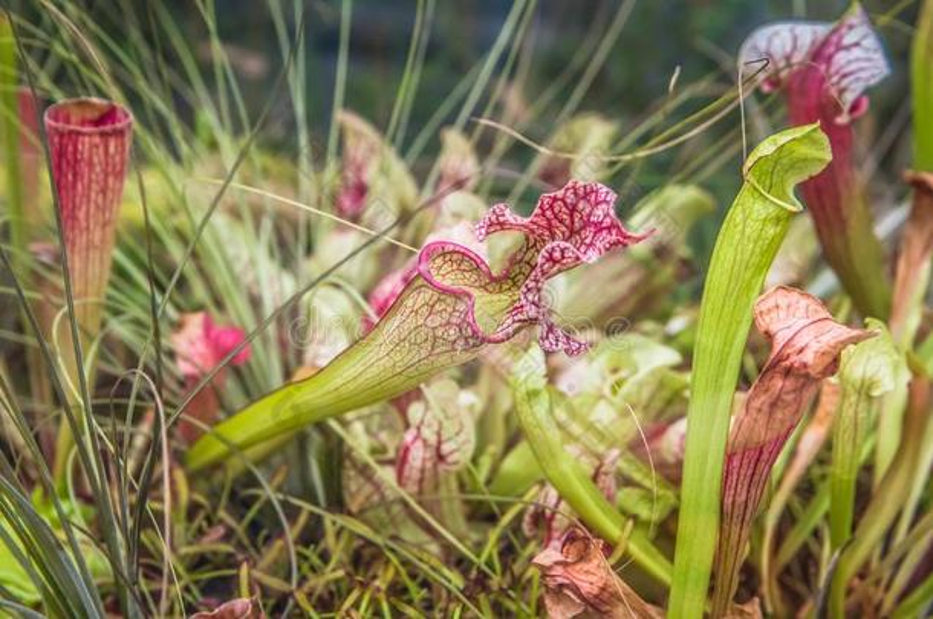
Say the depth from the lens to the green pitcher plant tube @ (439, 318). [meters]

0.734 meters

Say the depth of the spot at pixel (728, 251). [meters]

0.695 meters

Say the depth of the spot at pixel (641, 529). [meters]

0.812 meters

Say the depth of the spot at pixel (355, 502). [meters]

0.872 meters

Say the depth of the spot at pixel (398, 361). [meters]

0.752 meters

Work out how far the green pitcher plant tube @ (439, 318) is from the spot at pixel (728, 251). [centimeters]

12.7 centimeters

